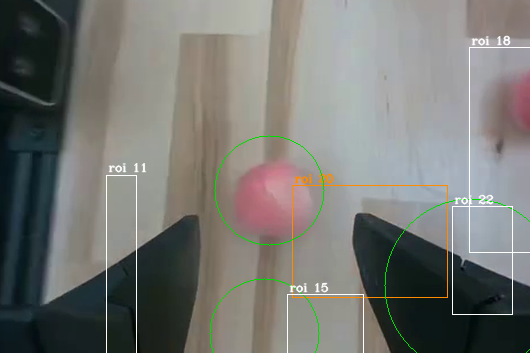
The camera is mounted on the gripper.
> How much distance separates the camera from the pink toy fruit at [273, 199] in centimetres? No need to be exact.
It's 14 centimetres away.
